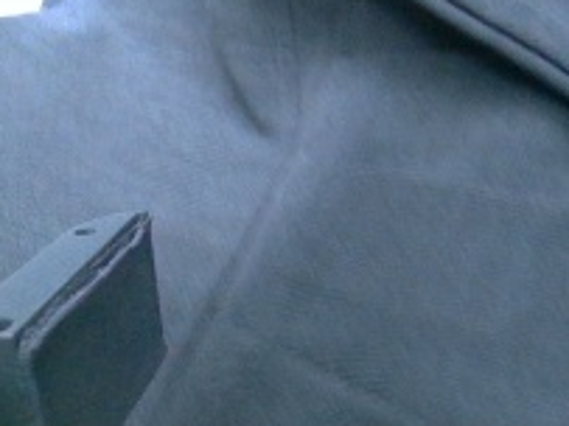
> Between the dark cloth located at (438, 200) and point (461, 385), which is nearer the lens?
Point (461, 385)
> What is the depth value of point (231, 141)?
22.7 centimetres
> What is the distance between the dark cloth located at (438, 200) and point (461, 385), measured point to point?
6.2 centimetres
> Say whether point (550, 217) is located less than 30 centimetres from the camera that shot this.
Yes
